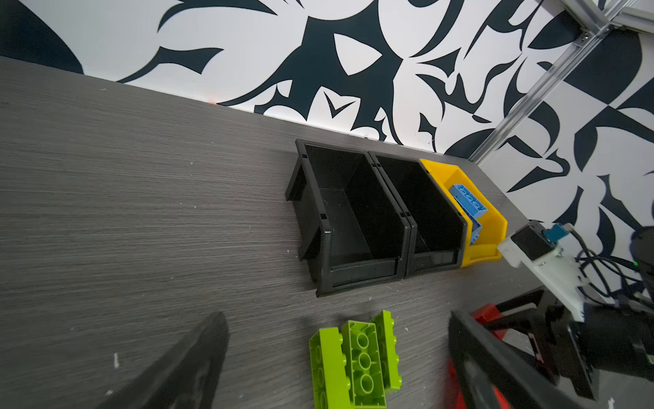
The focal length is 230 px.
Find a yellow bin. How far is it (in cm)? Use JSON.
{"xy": [448, 175], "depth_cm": 47.8}
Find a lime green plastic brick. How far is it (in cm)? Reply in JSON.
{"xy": [385, 322], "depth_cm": 23.7}
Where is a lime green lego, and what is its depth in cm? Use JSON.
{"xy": [366, 394], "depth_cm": 20.0}
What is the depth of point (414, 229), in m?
0.28
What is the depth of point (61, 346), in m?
0.16
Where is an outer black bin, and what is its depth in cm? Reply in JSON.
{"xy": [355, 227], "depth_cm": 35.6}
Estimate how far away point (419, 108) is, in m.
0.66
